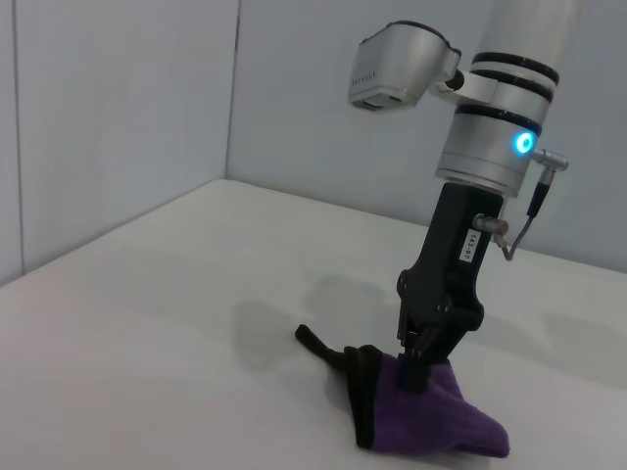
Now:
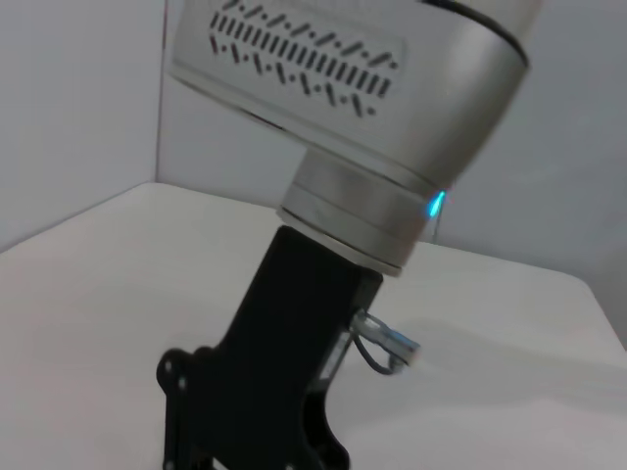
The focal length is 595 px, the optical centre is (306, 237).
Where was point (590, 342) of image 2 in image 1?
out of view
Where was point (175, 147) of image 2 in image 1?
[245, 145]
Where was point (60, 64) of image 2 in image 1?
[145, 68]
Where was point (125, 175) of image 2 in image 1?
[199, 172]
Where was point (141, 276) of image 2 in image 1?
[216, 266]
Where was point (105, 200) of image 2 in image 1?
[180, 195]
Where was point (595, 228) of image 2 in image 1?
out of view
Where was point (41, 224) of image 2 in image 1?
[125, 216]
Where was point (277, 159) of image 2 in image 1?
[341, 157]
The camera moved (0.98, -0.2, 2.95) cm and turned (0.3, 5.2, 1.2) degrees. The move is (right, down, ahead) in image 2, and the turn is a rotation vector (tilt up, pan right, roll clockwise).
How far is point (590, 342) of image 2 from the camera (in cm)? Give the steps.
In image 1: out of view, so can't triangulate
Depth by eye: about 59.9 cm
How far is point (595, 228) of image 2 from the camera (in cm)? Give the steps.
In image 1: out of view, so can't triangulate
Depth by eye: about 74.8 cm
